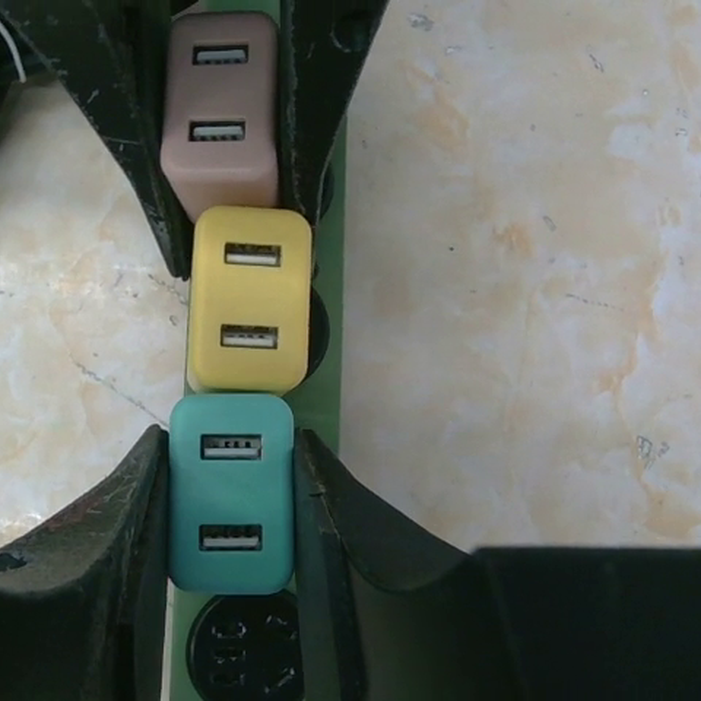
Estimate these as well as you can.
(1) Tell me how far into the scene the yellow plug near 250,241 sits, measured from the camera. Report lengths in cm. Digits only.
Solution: 13.6
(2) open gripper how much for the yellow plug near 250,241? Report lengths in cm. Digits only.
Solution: 2.5
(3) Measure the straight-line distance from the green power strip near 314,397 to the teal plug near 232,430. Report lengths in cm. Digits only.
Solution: 5.2
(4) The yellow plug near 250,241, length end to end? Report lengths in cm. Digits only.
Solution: 4.0
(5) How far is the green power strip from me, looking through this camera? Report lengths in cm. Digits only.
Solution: 17.4
